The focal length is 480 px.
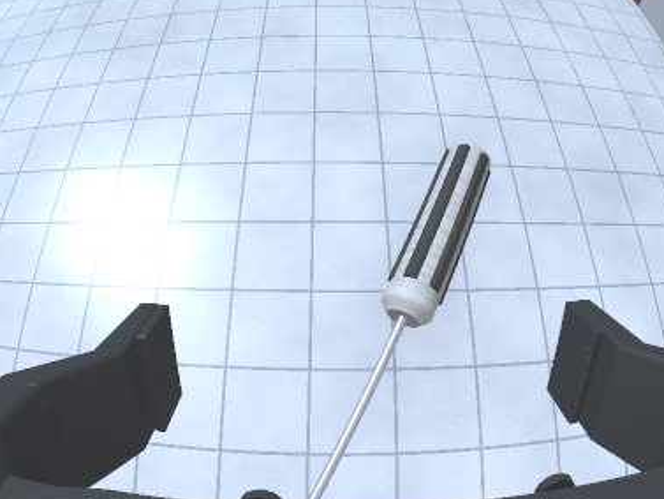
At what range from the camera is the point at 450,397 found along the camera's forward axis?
144 mm

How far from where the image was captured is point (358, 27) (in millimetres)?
225

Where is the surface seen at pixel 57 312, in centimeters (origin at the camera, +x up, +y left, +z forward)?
(-2.4, 10.0, 15.4)

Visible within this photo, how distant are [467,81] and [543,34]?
7.0 centimetres

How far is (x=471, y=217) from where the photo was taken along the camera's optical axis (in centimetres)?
16.0

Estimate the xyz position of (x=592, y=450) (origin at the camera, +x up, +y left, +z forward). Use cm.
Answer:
(-6.7, -8.7, 13.4)

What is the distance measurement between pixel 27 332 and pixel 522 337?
0.577ft

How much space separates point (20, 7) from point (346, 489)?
0.340 metres

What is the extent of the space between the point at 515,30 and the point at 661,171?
0.107 metres

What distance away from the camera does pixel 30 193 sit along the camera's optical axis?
178mm

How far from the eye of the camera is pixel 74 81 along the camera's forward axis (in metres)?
0.209

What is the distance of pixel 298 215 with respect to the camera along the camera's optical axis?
0.568 feet

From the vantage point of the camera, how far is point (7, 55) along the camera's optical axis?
0.734 ft

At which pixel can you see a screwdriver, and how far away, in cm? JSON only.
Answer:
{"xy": [423, 268], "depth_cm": 14.5}

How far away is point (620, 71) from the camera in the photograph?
0.716ft
